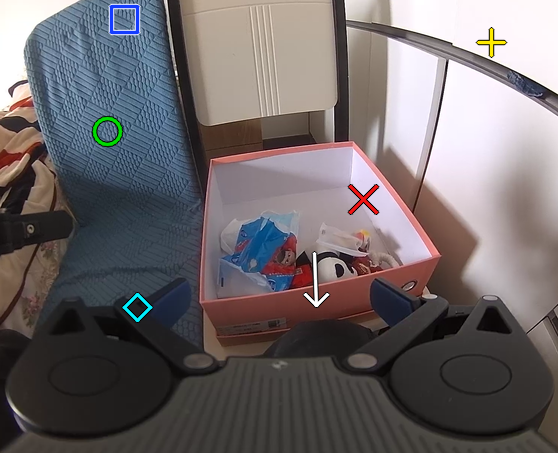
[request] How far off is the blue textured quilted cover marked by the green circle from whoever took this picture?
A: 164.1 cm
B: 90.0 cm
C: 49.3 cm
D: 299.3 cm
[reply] C: 49.3 cm
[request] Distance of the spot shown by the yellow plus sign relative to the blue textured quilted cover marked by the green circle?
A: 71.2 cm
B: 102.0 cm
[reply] A: 71.2 cm
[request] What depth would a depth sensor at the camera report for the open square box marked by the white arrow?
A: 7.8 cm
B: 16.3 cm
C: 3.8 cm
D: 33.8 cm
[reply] D: 33.8 cm
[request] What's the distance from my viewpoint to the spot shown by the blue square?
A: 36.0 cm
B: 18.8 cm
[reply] A: 36.0 cm
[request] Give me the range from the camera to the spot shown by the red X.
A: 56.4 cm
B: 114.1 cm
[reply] A: 56.4 cm
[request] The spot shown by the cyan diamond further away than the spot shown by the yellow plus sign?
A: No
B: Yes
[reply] A: No
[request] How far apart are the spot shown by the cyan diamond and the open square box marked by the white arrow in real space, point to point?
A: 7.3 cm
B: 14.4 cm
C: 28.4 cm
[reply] C: 28.4 cm
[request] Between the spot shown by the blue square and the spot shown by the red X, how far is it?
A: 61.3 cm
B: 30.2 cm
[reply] A: 61.3 cm
